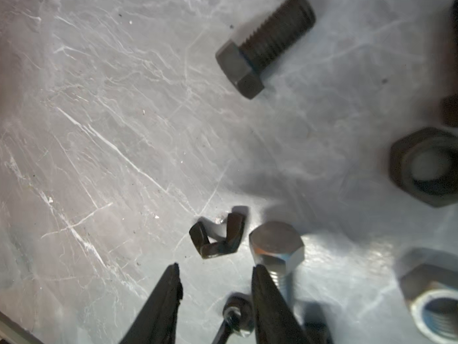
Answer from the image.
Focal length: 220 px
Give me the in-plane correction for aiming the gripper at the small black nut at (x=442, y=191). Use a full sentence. To center the small black nut at (x=442, y=191) on the tool axis, the gripper moves 3.3in right and 1.6in up.
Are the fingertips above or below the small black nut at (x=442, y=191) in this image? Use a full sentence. The fingertips appear below the small black nut at (x=442, y=191) in the image.
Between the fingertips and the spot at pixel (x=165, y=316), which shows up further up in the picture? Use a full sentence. In the picture, the fingertips appear further up.
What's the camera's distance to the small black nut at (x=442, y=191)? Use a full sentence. The small black nut at (x=442, y=191) has a depth from the camera of 3.1in.
